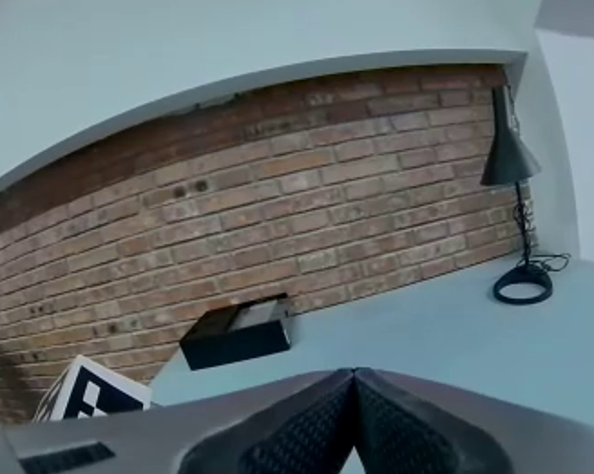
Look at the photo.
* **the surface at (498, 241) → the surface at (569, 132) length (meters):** 0.43
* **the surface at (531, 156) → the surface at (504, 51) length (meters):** 0.43
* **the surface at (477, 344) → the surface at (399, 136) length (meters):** 0.62
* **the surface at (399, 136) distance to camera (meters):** 0.75
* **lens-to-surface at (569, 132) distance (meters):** 0.53
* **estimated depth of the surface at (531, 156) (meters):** 0.45
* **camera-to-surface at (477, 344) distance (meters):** 0.41
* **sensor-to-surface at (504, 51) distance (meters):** 0.58
